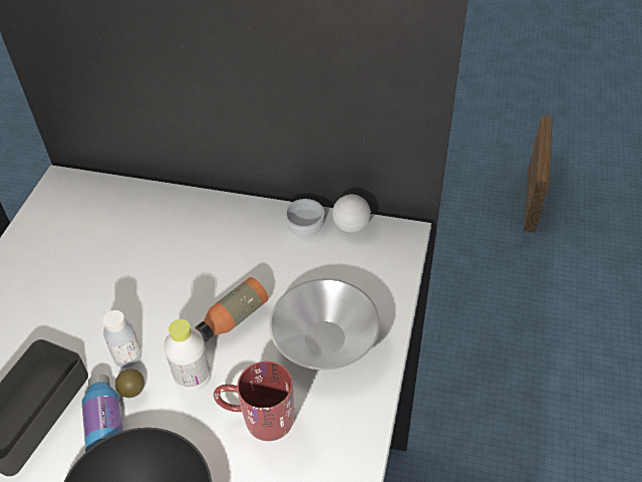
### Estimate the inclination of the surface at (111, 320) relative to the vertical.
~89°.

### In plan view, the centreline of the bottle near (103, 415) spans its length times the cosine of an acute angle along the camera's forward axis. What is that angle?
~14°.

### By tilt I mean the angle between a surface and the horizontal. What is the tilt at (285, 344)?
~41°.

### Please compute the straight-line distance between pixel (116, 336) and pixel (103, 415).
~11.6 cm.

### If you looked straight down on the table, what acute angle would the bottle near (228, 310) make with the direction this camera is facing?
~46°.

